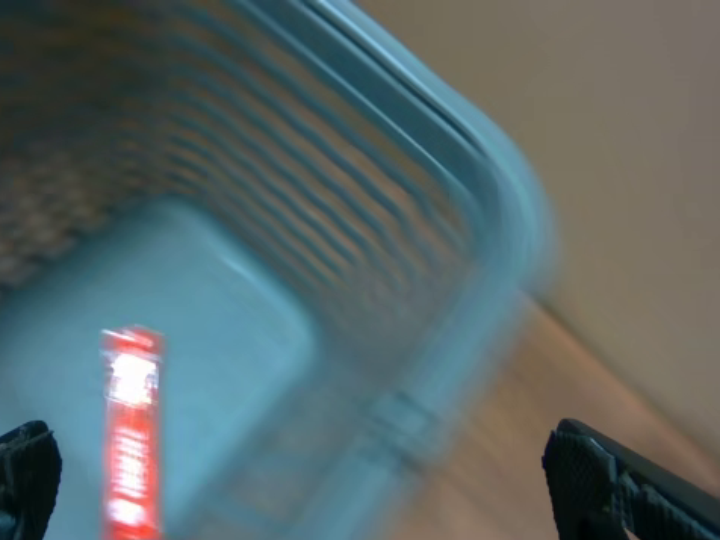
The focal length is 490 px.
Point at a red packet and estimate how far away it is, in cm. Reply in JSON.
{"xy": [130, 345], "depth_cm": 40.6}
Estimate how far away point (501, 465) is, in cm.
48.6
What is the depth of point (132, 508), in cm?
36.2
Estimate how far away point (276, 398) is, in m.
0.42
